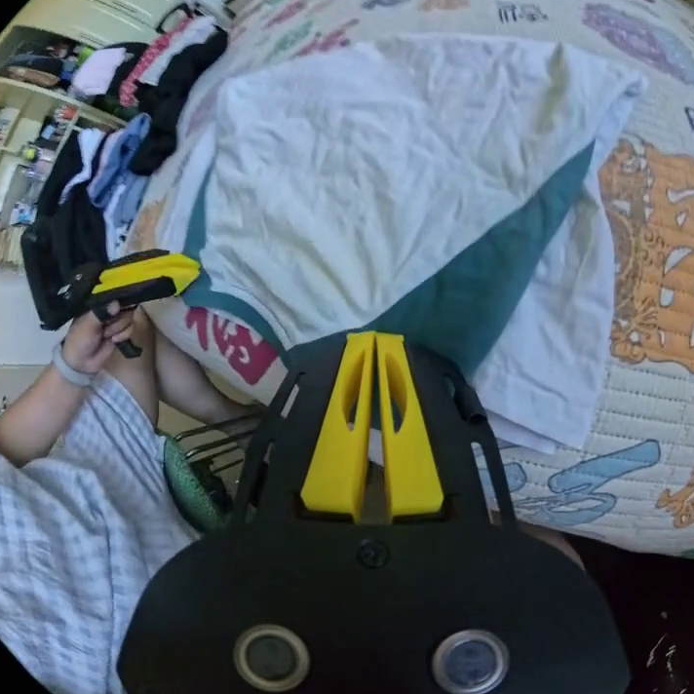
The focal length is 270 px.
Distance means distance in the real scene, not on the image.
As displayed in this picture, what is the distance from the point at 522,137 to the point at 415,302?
13.5 centimetres

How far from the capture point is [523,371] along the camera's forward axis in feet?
0.405

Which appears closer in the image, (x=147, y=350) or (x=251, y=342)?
(x=251, y=342)

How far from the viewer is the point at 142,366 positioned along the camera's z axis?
421 millimetres

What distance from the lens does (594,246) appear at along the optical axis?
0.105m

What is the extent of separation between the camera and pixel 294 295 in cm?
20.6

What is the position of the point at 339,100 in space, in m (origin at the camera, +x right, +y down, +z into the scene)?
(-0.015, -0.239, 0.203)

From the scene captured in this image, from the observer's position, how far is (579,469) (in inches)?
4.42

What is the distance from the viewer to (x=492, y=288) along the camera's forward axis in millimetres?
125

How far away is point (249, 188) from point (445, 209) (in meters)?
0.217

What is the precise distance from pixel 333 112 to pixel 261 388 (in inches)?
10.88

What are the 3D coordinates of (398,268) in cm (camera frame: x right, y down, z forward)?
(3.1, -4.8, 16.1)

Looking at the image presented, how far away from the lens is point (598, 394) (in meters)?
0.108

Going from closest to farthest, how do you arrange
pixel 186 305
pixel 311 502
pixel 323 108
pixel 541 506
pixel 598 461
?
pixel 311 502 → pixel 598 461 → pixel 541 506 → pixel 323 108 → pixel 186 305

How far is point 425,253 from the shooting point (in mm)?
151

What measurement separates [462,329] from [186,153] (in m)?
0.563

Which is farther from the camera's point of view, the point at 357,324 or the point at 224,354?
the point at 224,354

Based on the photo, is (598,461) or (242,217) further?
(242,217)

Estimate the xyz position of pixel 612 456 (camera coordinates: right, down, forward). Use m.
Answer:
(0.152, 0.066, 0.102)

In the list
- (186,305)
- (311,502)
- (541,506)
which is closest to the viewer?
(311,502)

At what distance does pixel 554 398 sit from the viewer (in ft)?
0.384

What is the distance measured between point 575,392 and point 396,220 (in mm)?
151

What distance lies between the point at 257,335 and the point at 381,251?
5.35 inches
